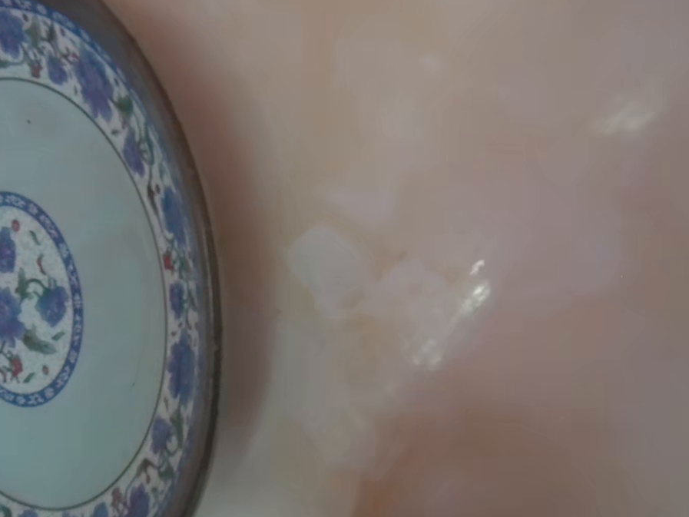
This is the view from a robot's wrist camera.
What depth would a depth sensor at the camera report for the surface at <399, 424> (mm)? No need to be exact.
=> 95 millimeters
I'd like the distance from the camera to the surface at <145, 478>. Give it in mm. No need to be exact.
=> 104 millimeters
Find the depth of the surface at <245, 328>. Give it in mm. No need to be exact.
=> 104 millimeters
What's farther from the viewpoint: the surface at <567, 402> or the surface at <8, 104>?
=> the surface at <8, 104>
